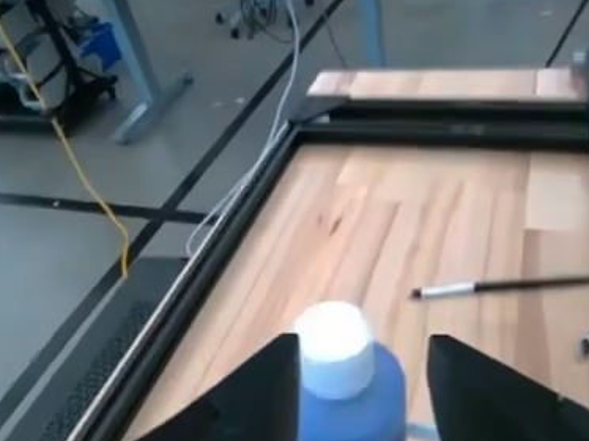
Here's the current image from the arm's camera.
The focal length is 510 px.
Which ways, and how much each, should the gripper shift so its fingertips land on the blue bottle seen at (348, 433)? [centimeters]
left by 0.1, then down by 5.8, then forward by 5.1
